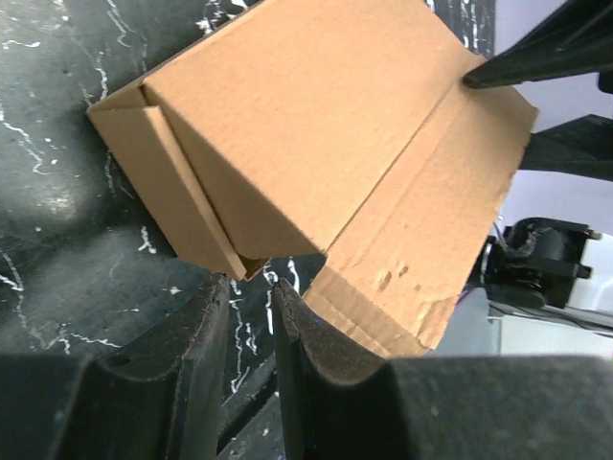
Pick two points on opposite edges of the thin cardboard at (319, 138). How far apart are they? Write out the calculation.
Actual span ~ 15.2 cm
Edges: (164, 63), (491, 221)
Apparent span = sqrt((491 - 164)**2 + (221 - 63)**2) = 363 px
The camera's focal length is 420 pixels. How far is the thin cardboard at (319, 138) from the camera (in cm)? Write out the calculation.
Depth = focal length * actual span / apparent span = 420 * 15.2 / 363 = 17.6 cm
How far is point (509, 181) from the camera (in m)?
0.199
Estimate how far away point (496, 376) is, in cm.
3.3
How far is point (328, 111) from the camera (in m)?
0.170
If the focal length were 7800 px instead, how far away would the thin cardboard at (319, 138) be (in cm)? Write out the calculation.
Depth = focal length * actual span / apparent span = 7800 * 15.2 / 363 = 326.6 cm
